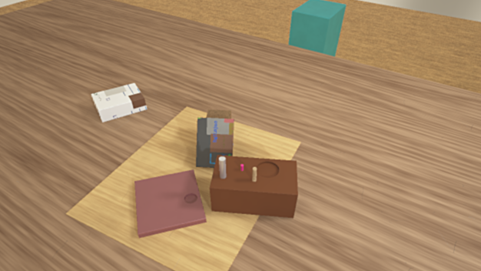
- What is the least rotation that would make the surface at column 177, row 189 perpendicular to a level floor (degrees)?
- Approx. 90 degrees
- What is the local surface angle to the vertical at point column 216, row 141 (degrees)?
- Approx. 36 degrees
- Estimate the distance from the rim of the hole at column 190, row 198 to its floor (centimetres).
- Approx. 0.4 cm
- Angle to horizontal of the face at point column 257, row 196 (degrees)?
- Approx. 90 degrees
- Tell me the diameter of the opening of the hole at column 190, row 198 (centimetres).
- Approx. 2.1 cm
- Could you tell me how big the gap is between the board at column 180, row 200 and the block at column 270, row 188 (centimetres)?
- Approx. 1.2 cm
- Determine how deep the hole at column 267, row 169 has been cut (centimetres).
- Approx. 0.4 cm
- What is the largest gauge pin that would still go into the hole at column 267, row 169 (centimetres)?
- Approx. 3.6 cm
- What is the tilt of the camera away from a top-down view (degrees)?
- Approx. 51 degrees
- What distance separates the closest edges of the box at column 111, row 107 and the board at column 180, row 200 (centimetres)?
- Approx. 21.1 cm
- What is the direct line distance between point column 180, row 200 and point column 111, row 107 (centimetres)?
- Approx. 29.0 cm
